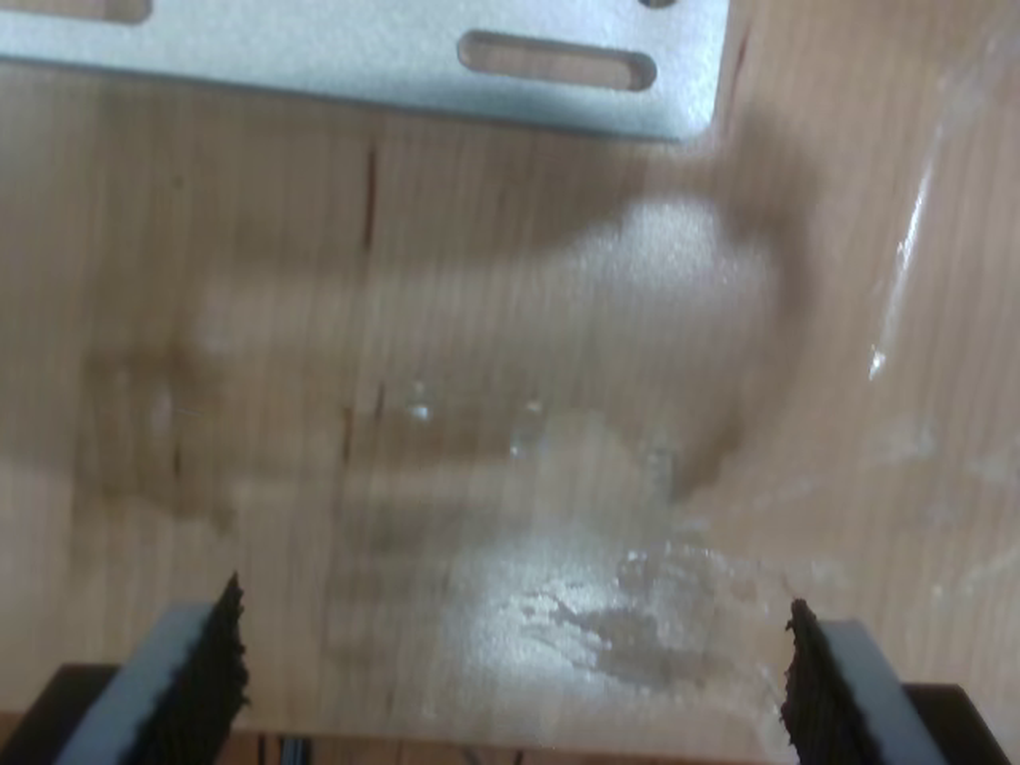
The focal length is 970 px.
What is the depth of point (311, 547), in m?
0.18
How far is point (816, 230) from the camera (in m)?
0.18
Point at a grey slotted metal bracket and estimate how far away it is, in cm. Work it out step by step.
Location: (480, 66)
Edge pixels: (118, 70), (719, 70)
Size in pixels = 719 - 118 = 601 px
Physical size ≈ 9.8 cm
Depth = focal length * physical size / size in pixels = 970 * 9.8 / 601 = 15.8 cm
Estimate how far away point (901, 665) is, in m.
0.20
